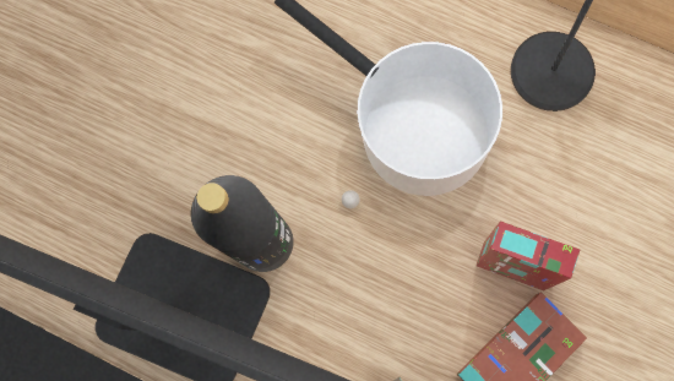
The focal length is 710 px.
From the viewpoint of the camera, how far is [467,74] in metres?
1.04

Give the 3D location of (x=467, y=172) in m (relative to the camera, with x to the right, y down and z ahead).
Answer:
(0.181, -0.026, 0.967)

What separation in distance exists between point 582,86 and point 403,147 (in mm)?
289

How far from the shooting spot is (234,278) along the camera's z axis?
1045 millimetres

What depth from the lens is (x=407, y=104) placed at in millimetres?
1091

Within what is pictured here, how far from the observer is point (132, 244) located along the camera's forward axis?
107.1cm

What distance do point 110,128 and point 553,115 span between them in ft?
2.25

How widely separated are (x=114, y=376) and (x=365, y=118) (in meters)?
1.26

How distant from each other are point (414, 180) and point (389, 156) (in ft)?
0.38

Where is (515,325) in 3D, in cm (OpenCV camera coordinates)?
(24.8, 18.7, 96.9)

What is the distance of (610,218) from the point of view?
3.375 feet

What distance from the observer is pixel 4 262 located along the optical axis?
58.7 centimetres

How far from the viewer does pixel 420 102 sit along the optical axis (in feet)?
3.58

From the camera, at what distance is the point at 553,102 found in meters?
1.06

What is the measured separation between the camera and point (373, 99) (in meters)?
1.08

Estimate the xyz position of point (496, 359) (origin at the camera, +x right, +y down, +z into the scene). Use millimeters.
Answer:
(220, 232, 960)
